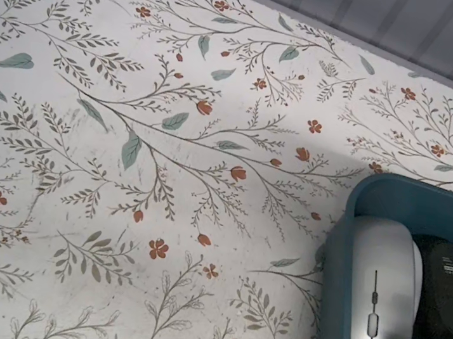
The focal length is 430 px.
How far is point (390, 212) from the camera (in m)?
0.377
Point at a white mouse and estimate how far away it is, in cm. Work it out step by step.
Position in the image: (384, 249)
Endpoints: (352, 290), (420, 292)
Apparent span = √((420 − 352)² + (292 − 290)²) = 68 px
Real span ≈ 5.0 cm
Distance from the camera = focal length × real span ÷ apparent span = 430 × 5.0 ÷ 68 = 31.6 cm
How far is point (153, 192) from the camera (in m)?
0.360
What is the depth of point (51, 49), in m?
0.398
